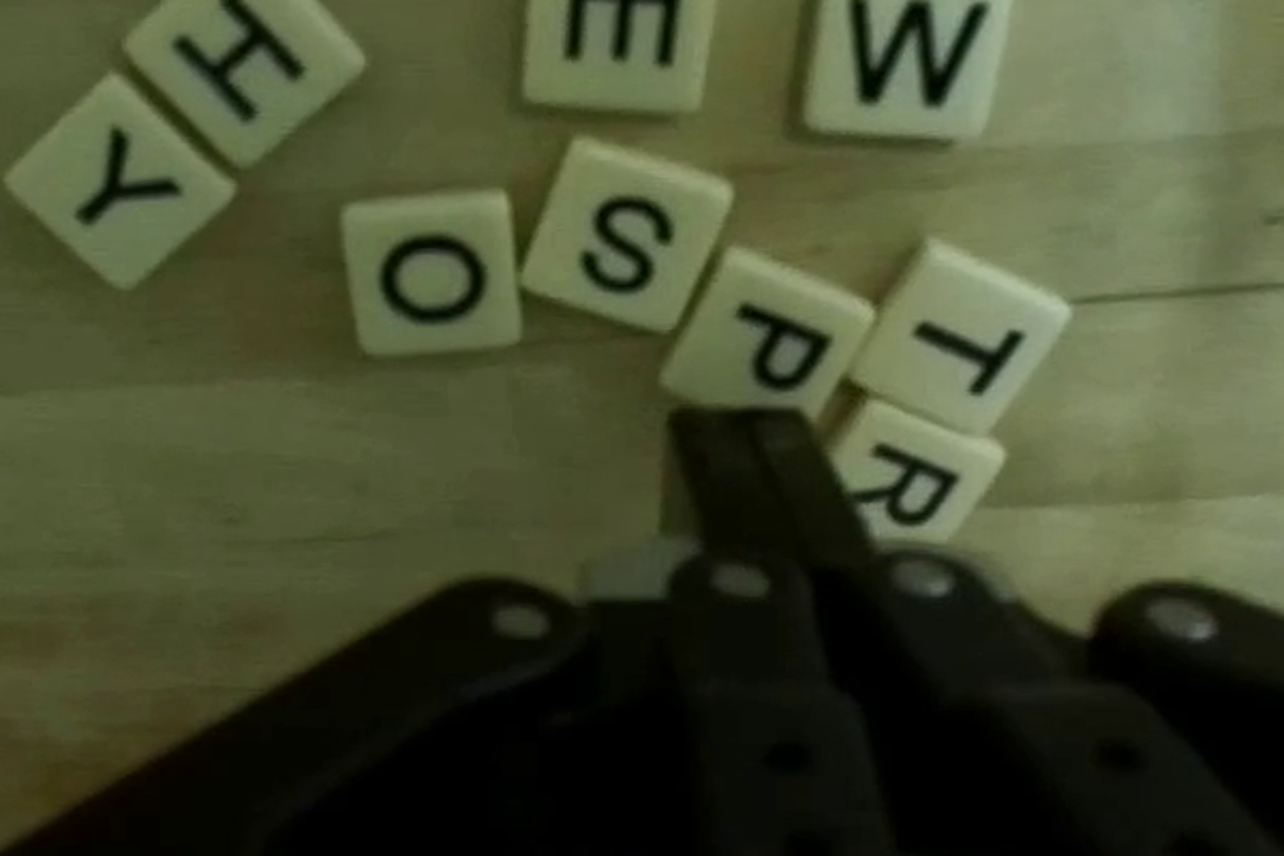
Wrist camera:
If this photo were printed on clear film and viewed from the front, would the tile at (125, 191) be on the left or right of the letter block at (762, 356)?
A: right B: left

B

Suppose two copies of the tile at (125, 191) slid sideways at the same speed in opposite directions. Which way, left or right, is the one that exits the photo last going?
A: right B: left

A

